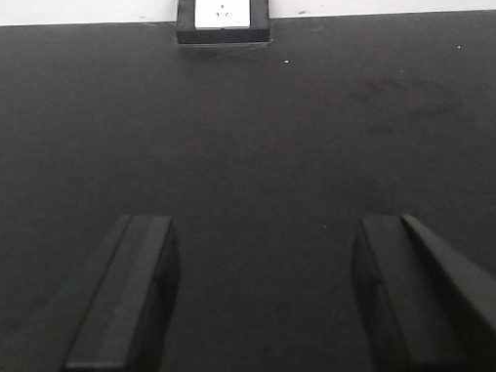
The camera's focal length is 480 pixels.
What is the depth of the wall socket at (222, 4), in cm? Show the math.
Real size ≈ 8.4 cm
Opposite edges: (195, 4), (249, 4)
Size in the image = 249 - 195 = 54 px
Depth = focal length · real size / size in the image = 480 · 8.4 / 54 = 74.7 cm
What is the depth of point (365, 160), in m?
0.523
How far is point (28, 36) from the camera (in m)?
0.797
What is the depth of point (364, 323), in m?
0.104
